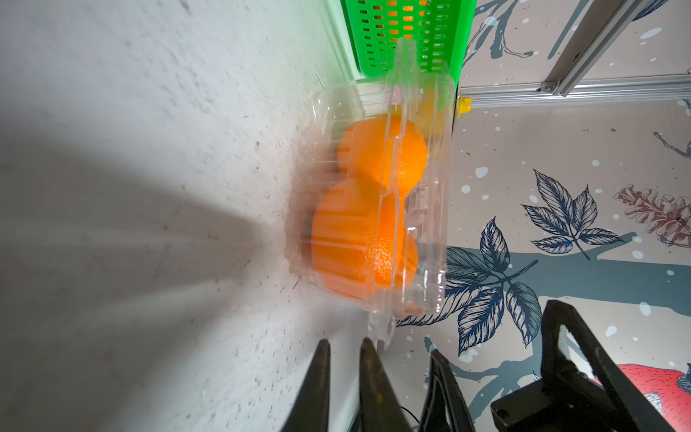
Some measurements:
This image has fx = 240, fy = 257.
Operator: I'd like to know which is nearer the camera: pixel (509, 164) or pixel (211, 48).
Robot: Pixel (211, 48).
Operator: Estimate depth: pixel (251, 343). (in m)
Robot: 0.124 m.
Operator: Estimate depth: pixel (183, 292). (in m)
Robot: 0.084 m.
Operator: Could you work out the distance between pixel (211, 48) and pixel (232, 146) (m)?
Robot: 0.032 m.
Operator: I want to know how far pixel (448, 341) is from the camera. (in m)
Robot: 0.611 m.
